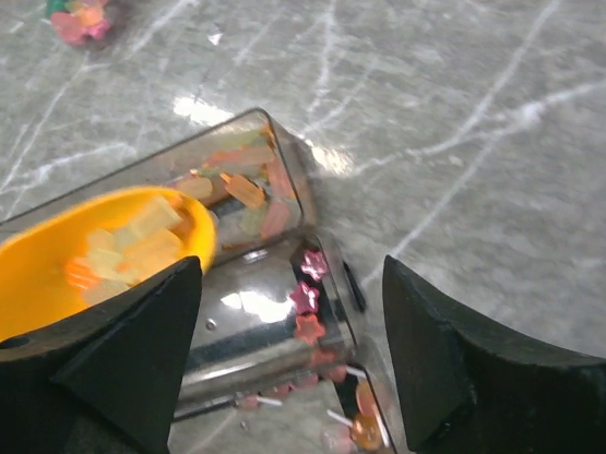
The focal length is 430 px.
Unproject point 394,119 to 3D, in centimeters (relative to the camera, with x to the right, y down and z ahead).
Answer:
(6.4, -7.5, 29.8)

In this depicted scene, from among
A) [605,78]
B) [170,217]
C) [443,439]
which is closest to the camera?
[443,439]

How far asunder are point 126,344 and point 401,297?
0.230 feet

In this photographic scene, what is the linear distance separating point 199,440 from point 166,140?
23.5 centimetres

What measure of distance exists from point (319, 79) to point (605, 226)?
21.3 centimetres

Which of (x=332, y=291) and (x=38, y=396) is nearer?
(x=38, y=396)

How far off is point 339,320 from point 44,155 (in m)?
0.285

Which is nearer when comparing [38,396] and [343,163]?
[38,396]

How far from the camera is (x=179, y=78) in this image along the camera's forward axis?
1.100ft

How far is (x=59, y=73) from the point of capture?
361mm

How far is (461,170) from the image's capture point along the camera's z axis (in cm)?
28.8

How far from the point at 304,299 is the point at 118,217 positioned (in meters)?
0.145

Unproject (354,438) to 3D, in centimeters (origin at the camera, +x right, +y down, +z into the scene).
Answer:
(3.6, 14.7, 30.1)

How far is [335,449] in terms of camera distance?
0.309 metres

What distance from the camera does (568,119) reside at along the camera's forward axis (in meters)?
0.273

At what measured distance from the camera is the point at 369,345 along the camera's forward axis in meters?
0.303

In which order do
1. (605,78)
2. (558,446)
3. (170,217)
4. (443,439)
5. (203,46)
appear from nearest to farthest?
(558,446) < (443,439) < (170,217) < (605,78) < (203,46)

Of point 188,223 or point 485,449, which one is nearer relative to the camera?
point 485,449

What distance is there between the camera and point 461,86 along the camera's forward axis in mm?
287

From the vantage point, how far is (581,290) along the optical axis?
272 millimetres

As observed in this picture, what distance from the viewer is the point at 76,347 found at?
2.89 inches

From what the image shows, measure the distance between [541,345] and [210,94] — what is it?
0.995 ft

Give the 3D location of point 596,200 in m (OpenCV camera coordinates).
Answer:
(0.187, -0.017, 0.270)
